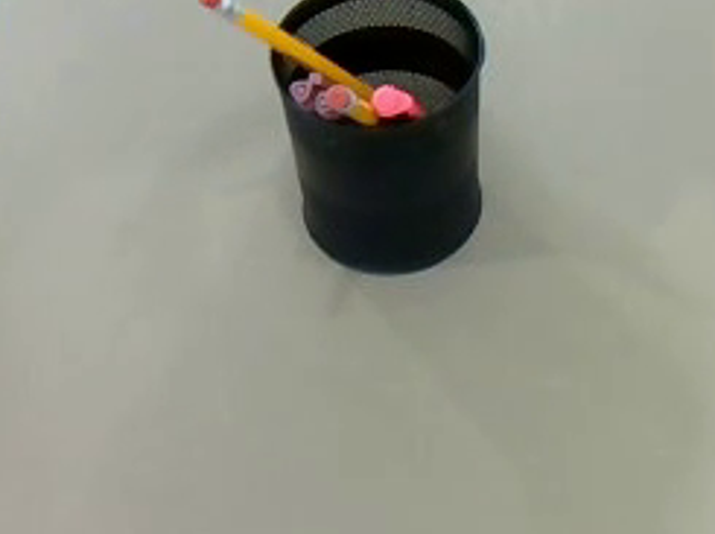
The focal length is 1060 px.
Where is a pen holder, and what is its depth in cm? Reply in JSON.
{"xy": [389, 188], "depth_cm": 40.9}
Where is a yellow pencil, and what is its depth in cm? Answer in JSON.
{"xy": [272, 33], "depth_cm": 37.7}
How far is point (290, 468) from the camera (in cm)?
42.1
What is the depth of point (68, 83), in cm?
52.7
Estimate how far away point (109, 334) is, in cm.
45.3
